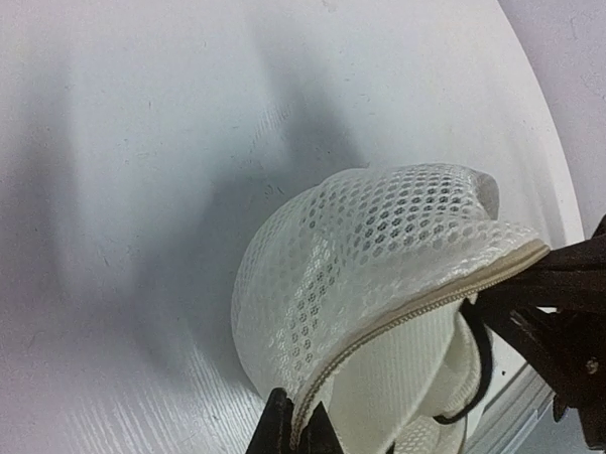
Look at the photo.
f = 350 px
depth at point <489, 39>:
43 centimetres.
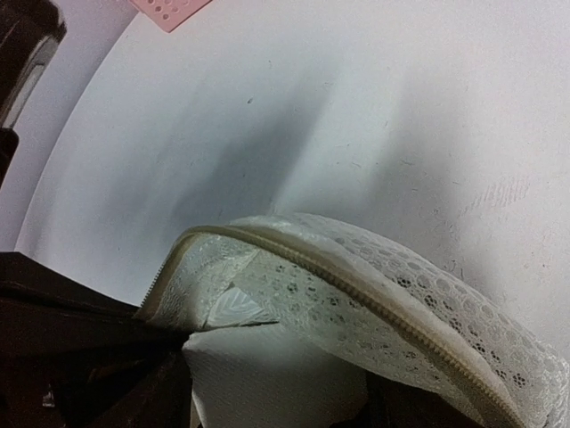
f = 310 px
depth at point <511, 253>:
13 centimetres.
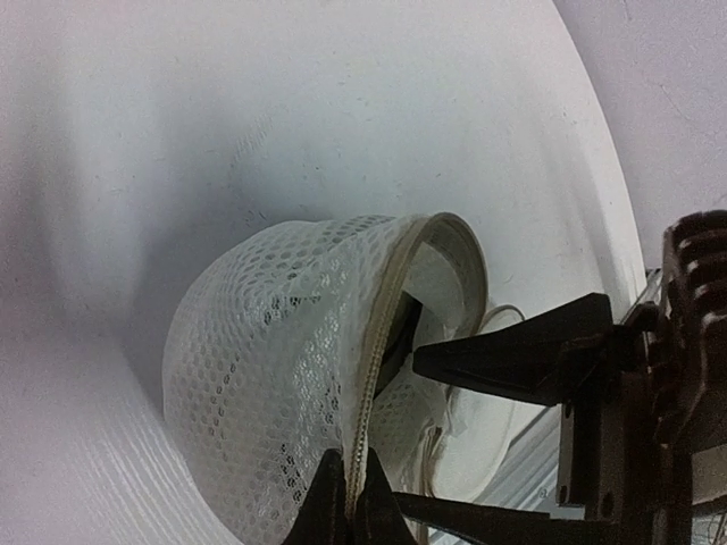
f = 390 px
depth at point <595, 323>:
13 centimetres.
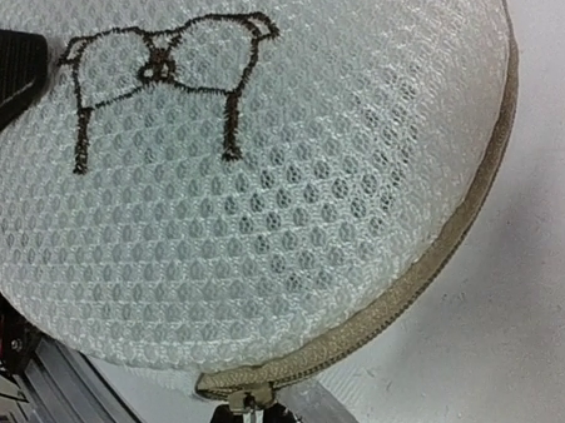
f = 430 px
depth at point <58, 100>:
10 centimetres.
